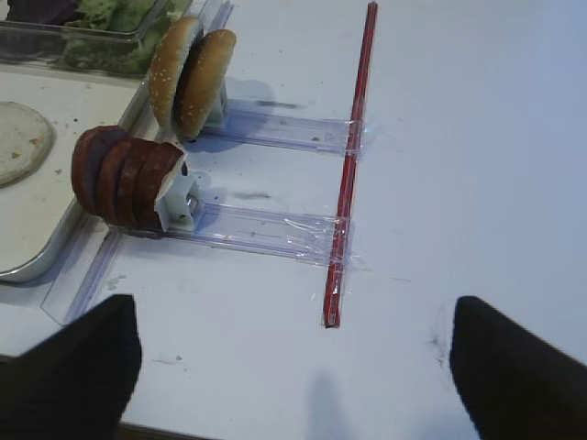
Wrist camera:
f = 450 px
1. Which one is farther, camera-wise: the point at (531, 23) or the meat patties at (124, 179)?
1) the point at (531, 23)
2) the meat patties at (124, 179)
1)
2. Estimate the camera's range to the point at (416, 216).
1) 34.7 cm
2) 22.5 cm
1)
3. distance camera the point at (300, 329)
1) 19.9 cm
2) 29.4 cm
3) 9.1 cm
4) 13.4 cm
2)
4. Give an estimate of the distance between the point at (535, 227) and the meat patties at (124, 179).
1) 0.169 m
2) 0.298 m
2)
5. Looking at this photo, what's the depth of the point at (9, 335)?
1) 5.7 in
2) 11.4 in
2)
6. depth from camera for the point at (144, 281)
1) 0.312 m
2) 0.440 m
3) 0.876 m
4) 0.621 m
1)
